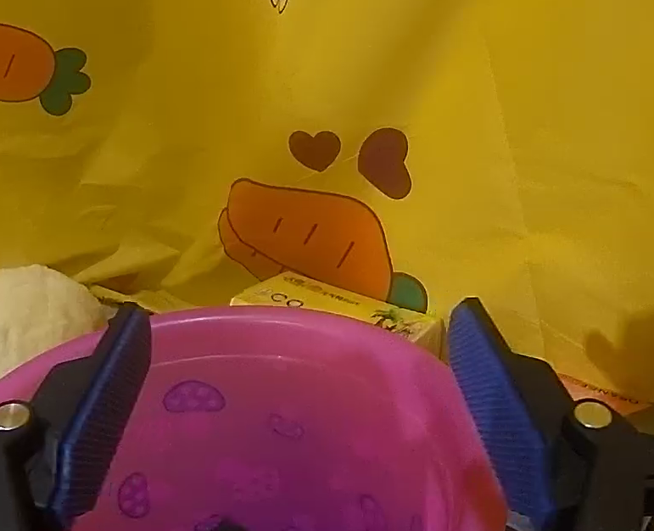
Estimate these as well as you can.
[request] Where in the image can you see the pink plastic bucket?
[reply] <385, 349>
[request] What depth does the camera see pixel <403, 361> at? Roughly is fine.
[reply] 25 cm
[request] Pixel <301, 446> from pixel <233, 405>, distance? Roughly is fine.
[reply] 5 cm
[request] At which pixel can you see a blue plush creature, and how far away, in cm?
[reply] There isn't a blue plush creature in this view.
